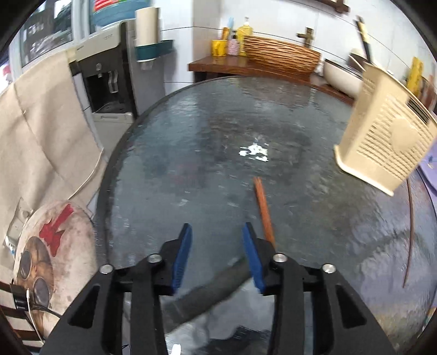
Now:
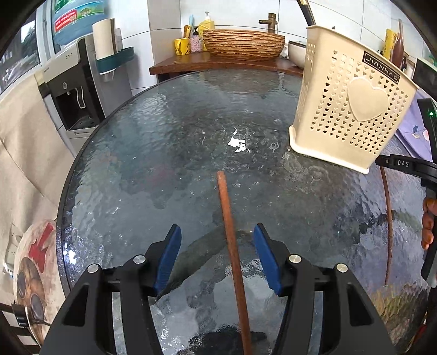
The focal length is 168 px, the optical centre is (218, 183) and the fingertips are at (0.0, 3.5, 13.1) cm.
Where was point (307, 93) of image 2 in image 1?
[360, 122]
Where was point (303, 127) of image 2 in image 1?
[352, 150]
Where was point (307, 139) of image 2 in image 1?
[352, 160]
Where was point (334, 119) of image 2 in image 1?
[377, 147]
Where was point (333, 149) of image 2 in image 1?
[370, 171]
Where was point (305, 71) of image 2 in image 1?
[359, 102]
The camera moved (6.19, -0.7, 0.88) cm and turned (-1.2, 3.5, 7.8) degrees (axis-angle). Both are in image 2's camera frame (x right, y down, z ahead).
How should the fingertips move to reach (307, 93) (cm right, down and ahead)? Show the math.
Match in image 1: (360, 122)
Lens distortion: too large to triangulate
Estimated depth ≈ 13.8 cm
Right of the camera ≈ 9.3 cm
Down from the camera ≈ -9.4 cm
From the fingertips = (right, down, depth) - fingertips = (9.3, -9.4, 13.8) - (0.0, 3.5, 13.1) = (9.3, -12.9, 0.7) cm
Between the fingers? no
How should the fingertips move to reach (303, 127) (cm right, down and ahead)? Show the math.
Match in image 1: (352, 150)
Lens distortion: too large to triangulate
Estimated depth ≈ 16.6 cm
Right of the camera ≈ 9.8 cm
Down from the camera ≈ -6.4 cm
From the fingertips = (right, down, depth) - fingertips = (9.8, -6.4, 16.6) - (0.0, 3.5, 13.1) = (9.8, -9.9, 3.5) cm
Between the fingers? no
